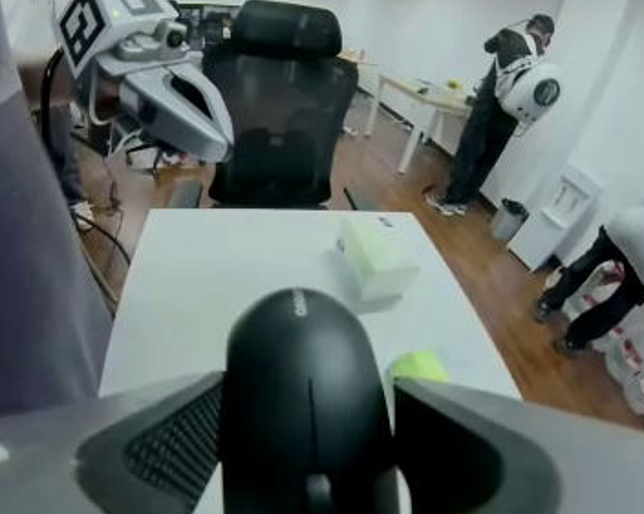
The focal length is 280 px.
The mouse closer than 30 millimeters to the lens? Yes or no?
No.
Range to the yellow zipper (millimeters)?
No yellow zipper in view.
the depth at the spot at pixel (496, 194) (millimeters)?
Approximately 2132 millimeters.
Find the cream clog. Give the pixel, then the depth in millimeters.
Not in view.
